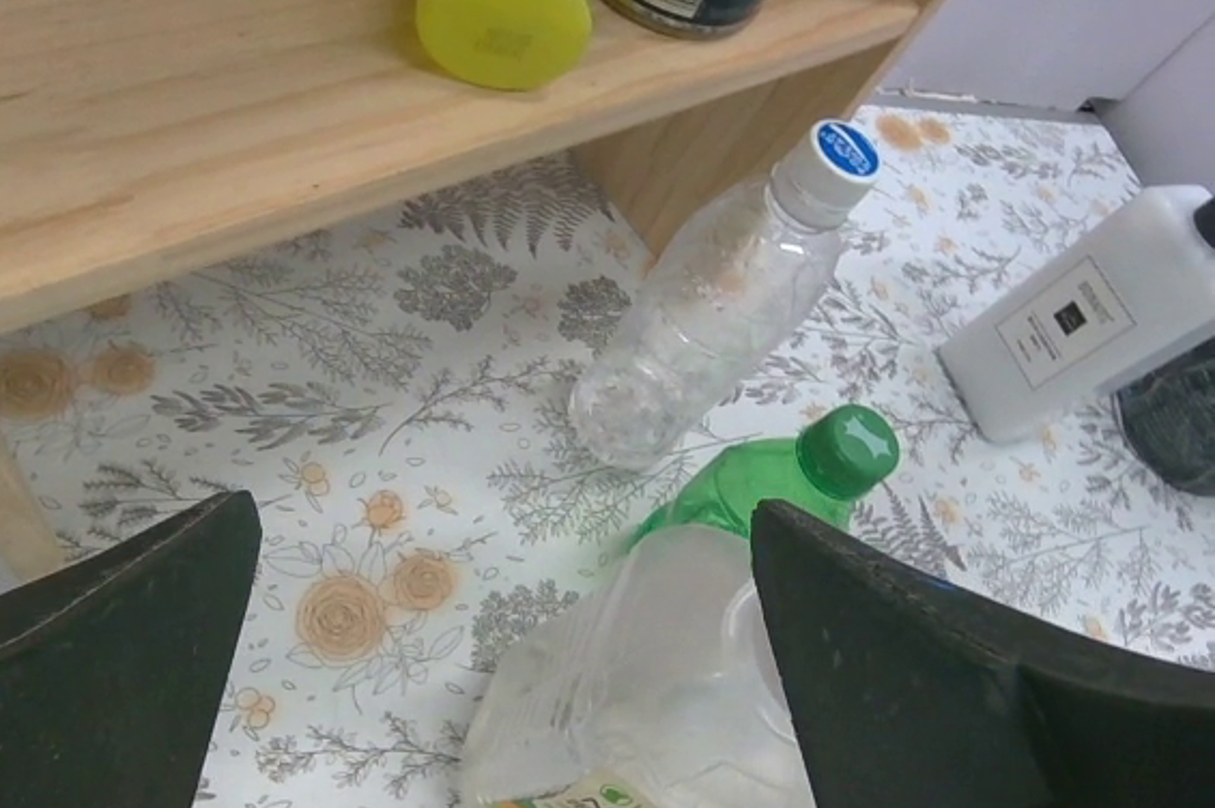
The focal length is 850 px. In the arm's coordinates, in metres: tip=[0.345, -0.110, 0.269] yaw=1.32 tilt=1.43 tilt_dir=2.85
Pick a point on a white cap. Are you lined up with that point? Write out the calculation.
White cap: pixel (824, 175)
Spot straight below the gripper: (339, 750)
Gap right in the image ≈ 0.121 m
Gap up in the image ≈ 0.156 m
Image right, in the arm's axes = (cos(yaw), sin(yaw)) = (cos(1.32), sin(1.32)) = (0.248, 0.969)
Image up, in the arm's axes = (-sin(yaw), cos(yaw)) = (-0.969, 0.248)
Move = gap right × image right + gap up × image up = 0.121 × (0.248, 0.969) + 0.156 × (-0.969, 0.248) = (-0.121, 0.156) m
Target = tip + move = (0.345, -0.110) + (-0.121, 0.156) = (0.224, 0.046) m
Distance to move = √((-0.121)² + 0.156²) = 0.197 m
Lined up (within 0.02 m)? 0.197 ≥ 0.02, so no
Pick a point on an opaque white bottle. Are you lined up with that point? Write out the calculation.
Opaque white bottle: pixel (1121, 304)
Spot straight below the gripper: (339, 750)
Gap right in the image ≈ 0.372 m
Gap up in the image ≈ 0.220 m
Image right, in the arm's axes = (cos(yaw), sin(yaw)) = (cos(1.32), sin(1.32)) = (0.248, 0.969)
Image up, in the arm's axes = (-sin(yaw), cos(yaw)) = (-0.969, 0.248)
Move = gap right × image right + gap up × image up = 0.372 × (0.248, 0.969) + 0.220 × (-0.969, 0.248) = (-0.121, 0.415) m
Target = tip + move = (0.345, -0.110) + (-0.121, 0.415) = (0.224, 0.305) m
Distance to move = √((-0.121)² + 0.415²) = 0.432 m
Lined up (within 0.02 m)? 0.432 ≥ 0.02, so no
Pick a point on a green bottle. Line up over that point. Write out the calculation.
Green bottle: pixel (844, 454)
Spot straight below the gripper: (339, 750)
Gap right in the image ≈ 0.146 m
Gap up in the image ≈ 0.079 m
Image right, in the arm's axes = (cos(yaw), sin(yaw)) = (cos(1.32), sin(1.32)) = (0.248, 0.969)
Image up, in the arm's axes = (-sin(yaw), cos(yaw)) = (-0.969, 0.248)
Move = gap right × image right + gap up × image up = 0.146 × (0.248, 0.969) + 0.079 × (-0.969, 0.248) = (-0.040, 0.161) m
Target = tip + move = (0.345, -0.110) + (-0.040, 0.161) = (0.305, 0.051) m
Distance to move = √((-0.040)² + 0.161²) = 0.166 m
Already lined up (within 0.02 m)? 0.166 ≥ 0.02, so no
